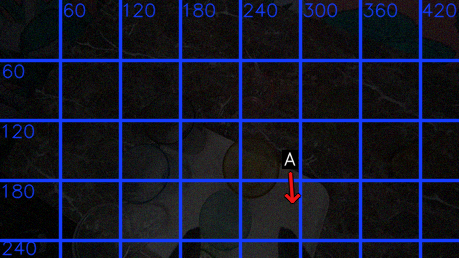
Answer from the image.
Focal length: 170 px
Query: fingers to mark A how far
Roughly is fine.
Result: around 311 mm
